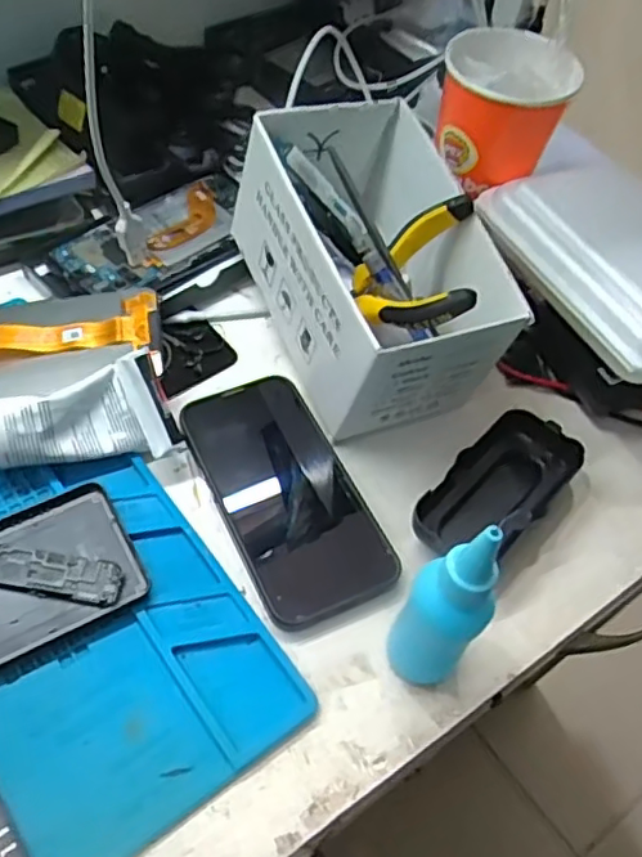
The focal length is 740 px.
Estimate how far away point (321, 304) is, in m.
0.399
